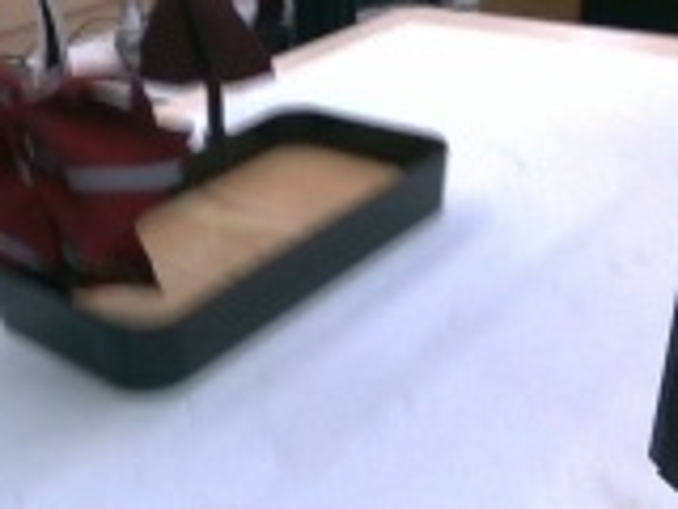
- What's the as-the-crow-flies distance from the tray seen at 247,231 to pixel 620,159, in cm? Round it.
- About 20 cm, straight-line.
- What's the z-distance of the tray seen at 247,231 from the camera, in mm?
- About 398 mm from the camera.
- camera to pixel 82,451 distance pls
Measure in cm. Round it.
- 28 cm or so.
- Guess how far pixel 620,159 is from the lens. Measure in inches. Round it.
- I'd estimate 19 in.
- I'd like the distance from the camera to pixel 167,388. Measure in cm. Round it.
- Looks like 31 cm.
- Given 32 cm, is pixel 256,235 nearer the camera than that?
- no
